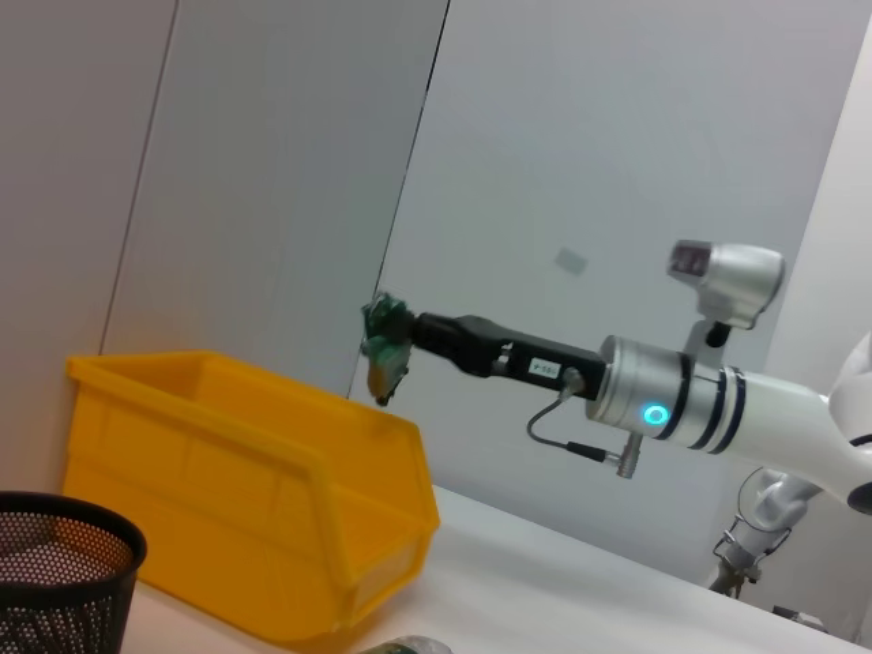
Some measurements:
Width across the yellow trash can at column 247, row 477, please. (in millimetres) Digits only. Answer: 239
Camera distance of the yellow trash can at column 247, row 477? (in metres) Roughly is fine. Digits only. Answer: 0.47
